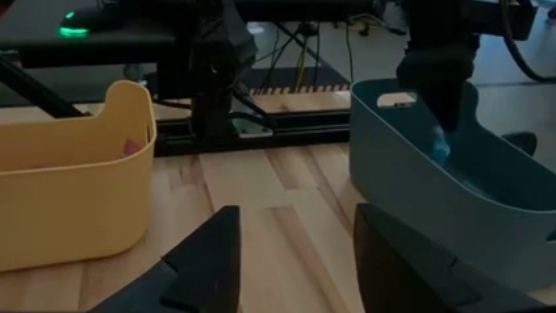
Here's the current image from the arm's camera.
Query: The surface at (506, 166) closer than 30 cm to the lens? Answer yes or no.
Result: No
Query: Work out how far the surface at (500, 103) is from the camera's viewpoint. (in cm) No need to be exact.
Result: 314 cm
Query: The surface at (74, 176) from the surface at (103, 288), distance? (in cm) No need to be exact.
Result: 11 cm
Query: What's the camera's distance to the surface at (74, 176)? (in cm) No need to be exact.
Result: 33 cm
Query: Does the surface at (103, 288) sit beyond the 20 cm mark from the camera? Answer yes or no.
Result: Yes
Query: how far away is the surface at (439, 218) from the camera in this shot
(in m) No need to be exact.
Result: 0.40 m
